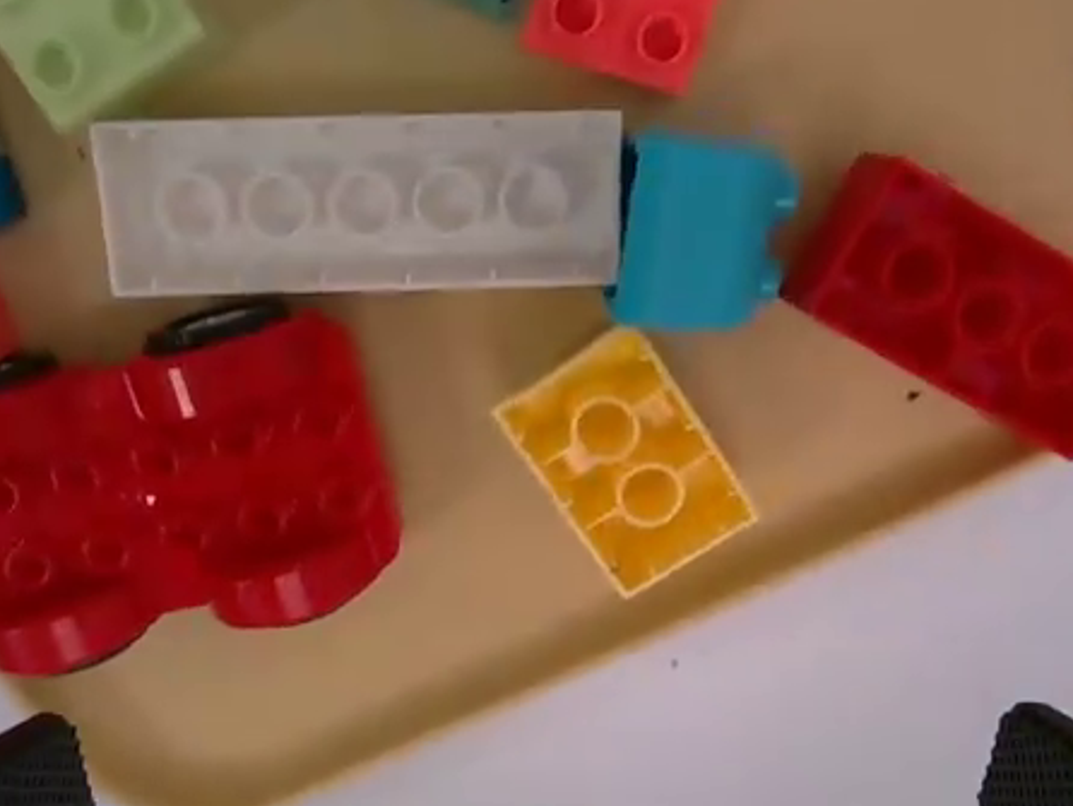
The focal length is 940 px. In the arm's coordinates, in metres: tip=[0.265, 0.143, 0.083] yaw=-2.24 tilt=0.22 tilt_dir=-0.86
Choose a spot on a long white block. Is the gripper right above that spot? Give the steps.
Long white block: at (364, 203)
Going straight down, the gripper lands at: (517, 454)
Offset right in the picture ≈ -0.029 m
Offset up in the picture ≈ 0.054 m
Picture right, in the arm's axes = (cos(yaw), sin(yaw)) = (cos(-2.24), sin(-2.24)) = (-0.620, -0.784)
Picture up, in the arm's axes = (-sin(yaw), cos(yaw)) = (0.784, -0.620)
Move = offset right · picture right + offset up · picture up = -0.029 · (-0.620, -0.784) + 0.054 · (0.784, -0.620) = (0.060, -0.011) m
Goal = tip + move = (0.265, 0.143) + (0.060, -0.011) = (0.325, 0.132) m
Distance to move = √(0.060² + (-0.011)²) = 0.061 m
Lined up (within 0.02 m)? 0.061 ≥ 0.02, so no
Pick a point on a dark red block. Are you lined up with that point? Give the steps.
Dark red block: at (975, 301)
Going straight down, the gripper lands at: (517, 454)
Offset right in the picture ≈ 0.087 m
Offset up in the picture ≈ 0.035 m
Picture right, in the arm's axes = (cos(yaw), sin(yaw)) = (cos(-2.24), sin(-2.24)) = (-0.620, -0.784)
Picture up, in the arm's axes = (-sin(yaw), cos(yaw)) = (0.784, -0.620)
Move = offset right · picture right + offset up · picture up = 0.087 · (-0.620, -0.784) + 0.035 · (0.784, -0.620) = (-0.026, -0.090) m
Goal = tip + move = (0.265, 0.143) + (-0.026, -0.090) = (0.239, 0.053) m
Distance to move = √((-0.026)² + (-0.090)²) = 0.094 m
Lined up (within 0.02 m)? 0.094 ≥ 0.02, so no
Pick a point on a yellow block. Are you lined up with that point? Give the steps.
Yellow block: at (626, 463)
Going straight down, the gripper lands at: (517, 454)
Offset right in the picture ≈ 0.022 m
Offset up in the picture ≈ 0.003 m
Picture right, in the arm's axes = (cos(yaw), sin(yaw)) = (cos(-2.24), sin(-2.24)) = (-0.620, -0.784)
Picture up, in the arm's axes = (-sin(yaw), cos(yaw)) = (0.784, -0.620)
Move = offset right · picture right + offset up · picture up = 0.022 · (-0.620, -0.784) + 0.003 · (0.784, -0.620) = (-0.011, -0.019) m
Goal = tip + move = (0.265, 0.143) + (-0.011, -0.019) = (0.254, 0.124) m
Distance to move = √((-0.011)² + (-0.019)²) = 0.022 m
Lined up (within 0.02 m)? 0.022 ≥ 0.02, so no
